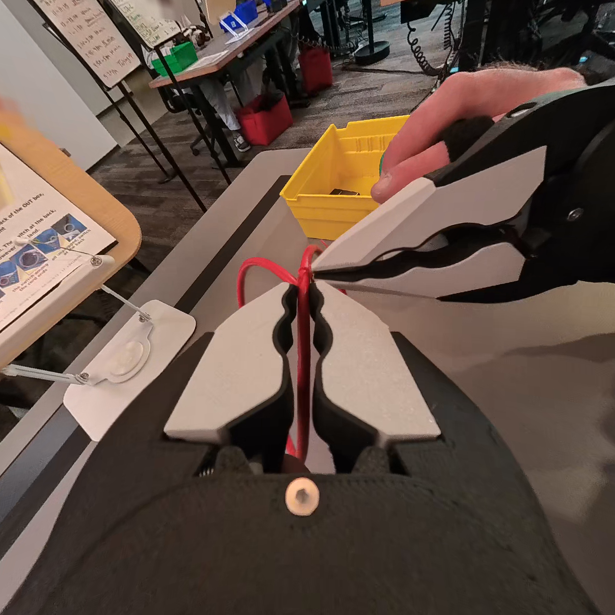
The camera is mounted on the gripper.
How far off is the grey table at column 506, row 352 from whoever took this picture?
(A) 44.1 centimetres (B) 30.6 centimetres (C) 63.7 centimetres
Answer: (B)
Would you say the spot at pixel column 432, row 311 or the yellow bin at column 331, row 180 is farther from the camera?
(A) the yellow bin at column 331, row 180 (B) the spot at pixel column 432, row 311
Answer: (A)
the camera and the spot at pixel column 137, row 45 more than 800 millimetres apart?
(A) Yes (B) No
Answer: (A)
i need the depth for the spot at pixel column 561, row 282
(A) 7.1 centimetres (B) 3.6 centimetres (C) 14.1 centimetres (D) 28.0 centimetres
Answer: (C)
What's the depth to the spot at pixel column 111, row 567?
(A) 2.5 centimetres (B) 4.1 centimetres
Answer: (B)
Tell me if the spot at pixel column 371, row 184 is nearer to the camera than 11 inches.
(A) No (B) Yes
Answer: (A)
